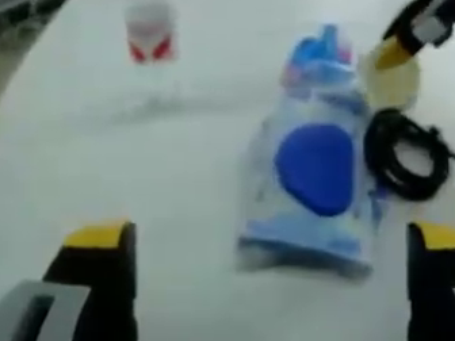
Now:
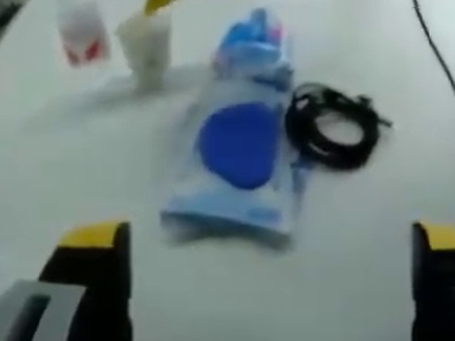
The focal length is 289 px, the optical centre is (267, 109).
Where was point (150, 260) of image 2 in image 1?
[217, 286]
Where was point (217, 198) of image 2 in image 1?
[296, 223]
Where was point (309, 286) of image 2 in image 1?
[382, 319]
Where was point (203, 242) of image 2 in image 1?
[279, 270]
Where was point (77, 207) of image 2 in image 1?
[131, 219]
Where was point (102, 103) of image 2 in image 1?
[162, 106]
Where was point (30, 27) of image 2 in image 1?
[80, 17]
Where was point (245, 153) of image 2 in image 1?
[325, 177]
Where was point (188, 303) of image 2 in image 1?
[257, 335]
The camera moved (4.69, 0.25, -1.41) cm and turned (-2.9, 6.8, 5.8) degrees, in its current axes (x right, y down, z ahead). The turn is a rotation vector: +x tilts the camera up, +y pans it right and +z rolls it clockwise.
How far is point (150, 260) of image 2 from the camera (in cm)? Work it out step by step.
In image 1: (217, 286)
Lens distortion: too large to triangulate
Depth: about 18.9 cm
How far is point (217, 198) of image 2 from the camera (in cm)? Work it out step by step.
In image 1: (296, 223)
Lens distortion: too large to triangulate
Depth: about 22.7 cm
